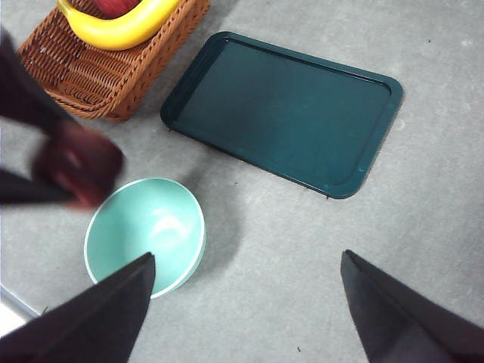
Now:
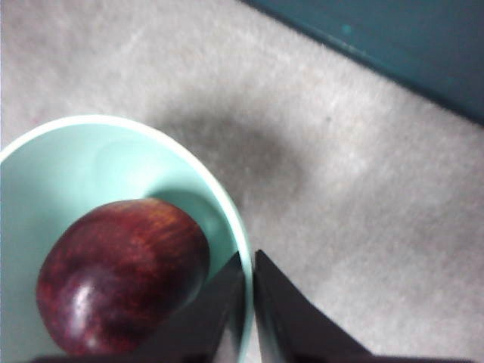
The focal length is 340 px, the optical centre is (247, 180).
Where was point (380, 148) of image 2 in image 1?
[256, 191]
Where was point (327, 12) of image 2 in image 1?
[233, 144]
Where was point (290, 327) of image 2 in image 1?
on the gripper
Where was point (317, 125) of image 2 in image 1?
[231, 184]
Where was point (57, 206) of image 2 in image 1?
[121, 219]
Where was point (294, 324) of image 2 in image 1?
on the gripper
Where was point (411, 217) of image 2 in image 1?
[269, 216]
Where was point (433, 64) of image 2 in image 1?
[271, 160]
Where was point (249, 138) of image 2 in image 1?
[204, 191]
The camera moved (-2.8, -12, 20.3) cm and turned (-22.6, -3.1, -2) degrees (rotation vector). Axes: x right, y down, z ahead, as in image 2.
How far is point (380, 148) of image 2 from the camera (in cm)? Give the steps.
In image 1: (256, 191)
Lens distortion: small
With the camera's turn undone = (256, 191) rotated by (22.6, 3.1, 2) degrees = (278, 52)
Disparity in x = 278 - 380 = -102 px
Pixels from centre = 278 - 247 = 31 px
Depth = (focal length * move right - pixels from centre * move ahead) / disparity = (340 * (-2.8) - 31 * 20.3) / (-102) = (-952 - 629.3) / (-102) = -1581.3 / (-102) = 15.5 cm
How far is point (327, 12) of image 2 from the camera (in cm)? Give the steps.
In image 1: (233, 144)
Lens distortion: small
With the camera's turn undone = (233, 144) rotated by (22.6, 3.1, 2) degrees = (255, -6)
Disparity in x = 255 - 327 = -72 px
Pixels from centre = 255 - 247 = 8 px
Depth = (focal length * move right - pixels from centre * move ahead) / disparity = (340 * (-2.8) - 8 * 20.3) / (-72) = (-952 - 162.4) / (-72) = -1114.4 / (-72) = 15.5 cm
